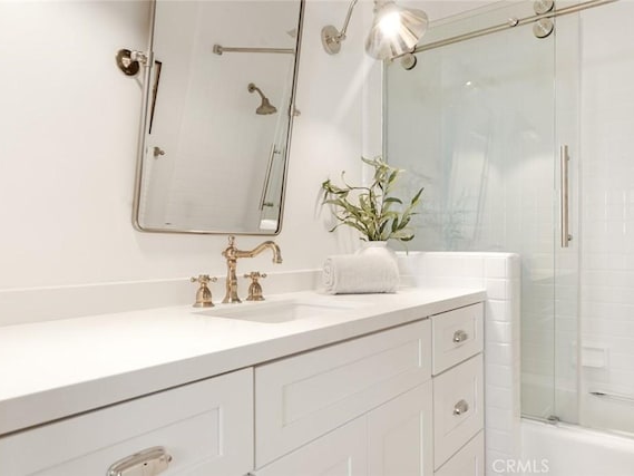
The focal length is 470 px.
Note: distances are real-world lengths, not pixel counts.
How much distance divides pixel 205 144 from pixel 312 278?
64cm

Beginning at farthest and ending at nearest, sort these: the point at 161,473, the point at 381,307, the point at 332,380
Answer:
the point at 381,307 → the point at 332,380 → the point at 161,473

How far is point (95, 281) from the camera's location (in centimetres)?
108

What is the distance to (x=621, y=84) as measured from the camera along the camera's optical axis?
2119 mm

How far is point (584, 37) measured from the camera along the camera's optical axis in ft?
6.98

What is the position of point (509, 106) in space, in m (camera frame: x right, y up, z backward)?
(0.77, 0.52, -1.89)

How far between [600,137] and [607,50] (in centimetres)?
39

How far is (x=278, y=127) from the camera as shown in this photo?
1559 millimetres

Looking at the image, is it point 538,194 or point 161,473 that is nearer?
point 161,473

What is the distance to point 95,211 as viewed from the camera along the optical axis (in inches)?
42.4

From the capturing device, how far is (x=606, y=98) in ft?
7.06

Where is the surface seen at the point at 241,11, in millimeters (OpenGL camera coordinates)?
(-228, 680, -1411)

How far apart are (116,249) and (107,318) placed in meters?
0.18

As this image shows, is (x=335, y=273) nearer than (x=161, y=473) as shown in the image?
No

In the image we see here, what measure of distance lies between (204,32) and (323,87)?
2.06 ft

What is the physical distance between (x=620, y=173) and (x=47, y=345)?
7.53 ft

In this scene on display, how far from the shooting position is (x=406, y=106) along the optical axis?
211 centimetres

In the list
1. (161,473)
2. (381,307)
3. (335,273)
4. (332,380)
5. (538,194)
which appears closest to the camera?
(161,473)

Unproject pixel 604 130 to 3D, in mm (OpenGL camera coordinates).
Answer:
(1306, 486, -2159)

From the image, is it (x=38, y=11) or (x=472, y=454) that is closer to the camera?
(x=38, y=11)

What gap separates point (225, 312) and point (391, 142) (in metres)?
1.26

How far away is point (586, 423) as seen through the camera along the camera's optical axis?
1.87 meters

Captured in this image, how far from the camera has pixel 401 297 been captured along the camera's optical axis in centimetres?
145
